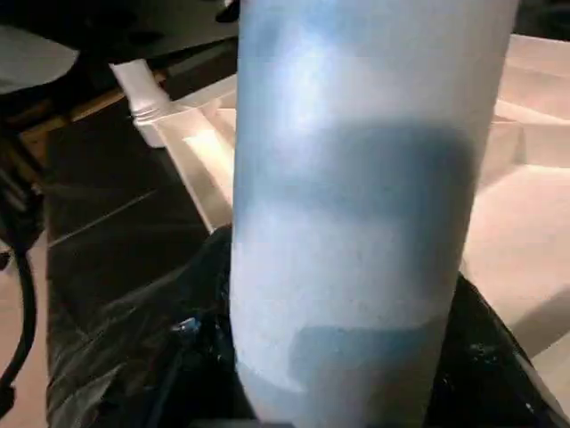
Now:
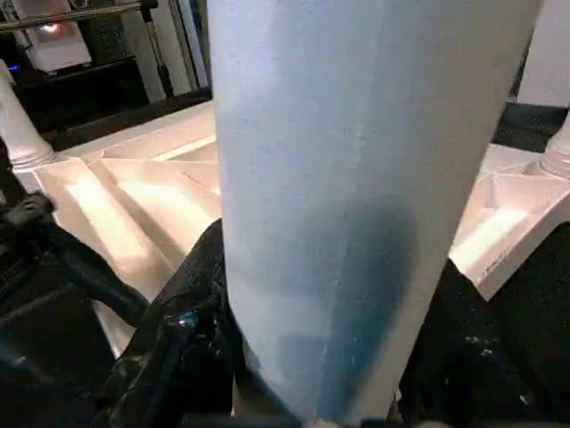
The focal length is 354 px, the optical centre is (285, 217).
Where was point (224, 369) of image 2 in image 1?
on the gripper
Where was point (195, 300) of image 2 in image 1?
on the gripper
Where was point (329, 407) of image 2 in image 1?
out of view
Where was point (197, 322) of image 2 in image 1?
on the gripper
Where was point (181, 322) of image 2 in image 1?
on the gripper
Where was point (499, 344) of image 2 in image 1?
on the gripper
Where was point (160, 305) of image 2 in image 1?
on the gripper
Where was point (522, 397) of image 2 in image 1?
on the gripper
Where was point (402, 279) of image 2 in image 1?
on the gripper
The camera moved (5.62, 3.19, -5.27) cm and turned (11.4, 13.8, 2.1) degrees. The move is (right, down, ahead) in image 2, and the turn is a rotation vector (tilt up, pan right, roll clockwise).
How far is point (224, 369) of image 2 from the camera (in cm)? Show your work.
In image 1: it moves with the camera, so can't triangulate
Depth ≈ 7.2 cm
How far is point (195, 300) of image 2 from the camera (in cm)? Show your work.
In image 1: it moves with the camera, so can't triangulate
Depth ≈ 7.0 cm
